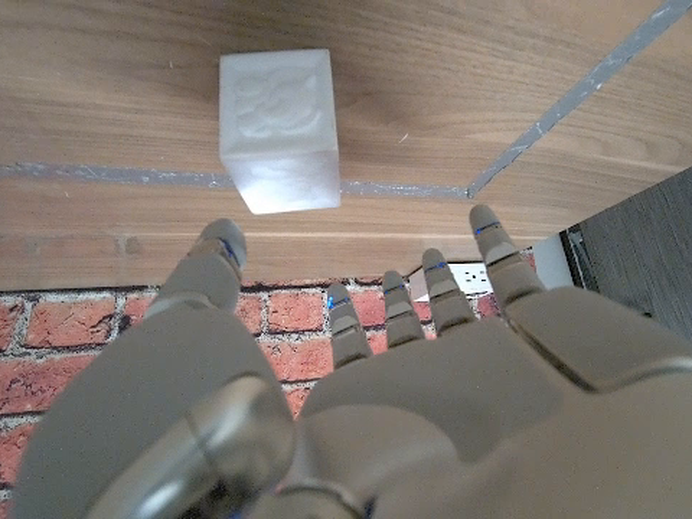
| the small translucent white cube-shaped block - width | 0.050 meters |
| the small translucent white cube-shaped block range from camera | 0.139 meters |
